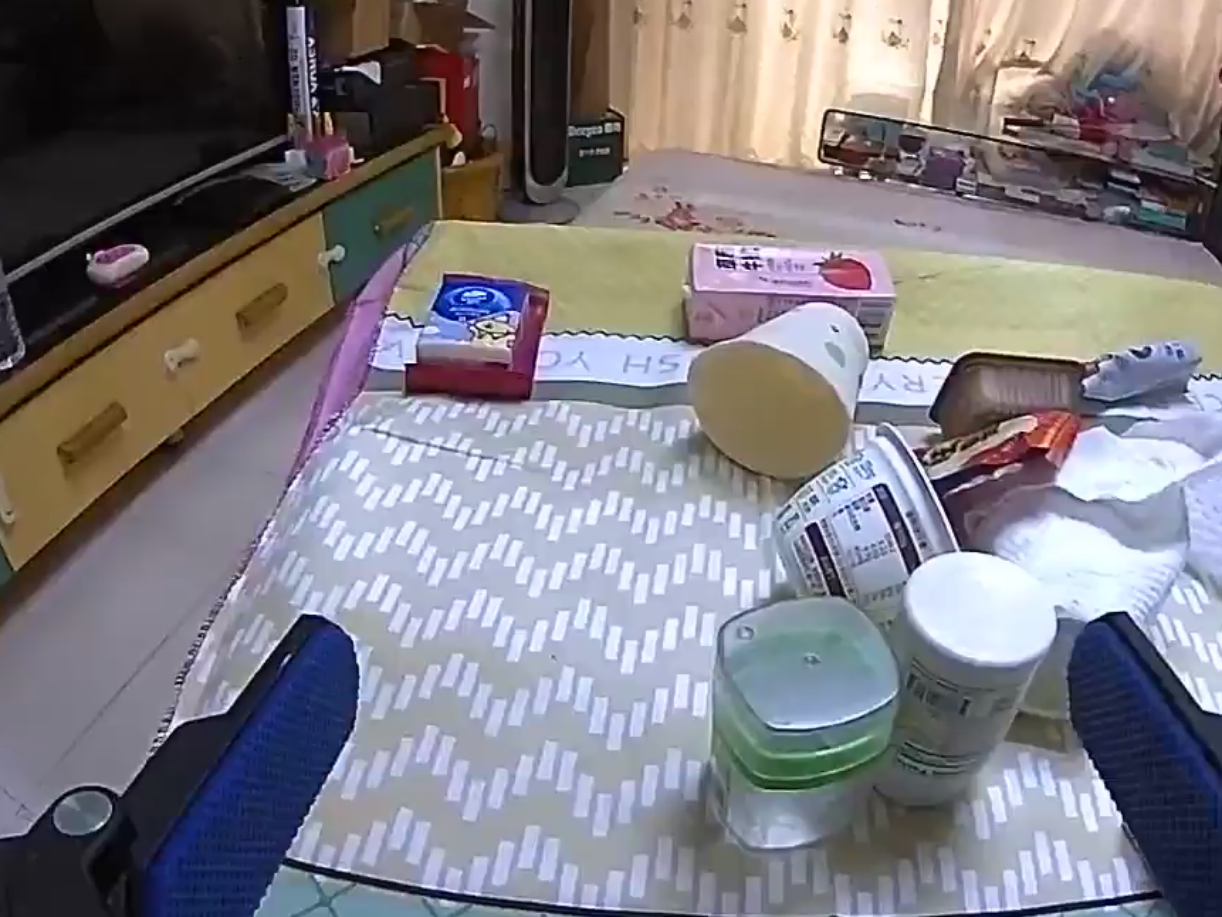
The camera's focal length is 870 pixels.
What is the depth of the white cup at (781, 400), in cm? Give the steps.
Real span: about 8.5 cm
Edge pixels: (708, 434), (866, 361)
Span in pixels = sqrt((866 - 708)^2 + (434 - 361)^2) = 174 px
Distance from the camera = focal length * real span / span in pixels = 870 * 8.5 / 174 = 42.5 cm
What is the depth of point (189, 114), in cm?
162.6
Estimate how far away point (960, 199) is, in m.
2.496
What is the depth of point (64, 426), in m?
1.160
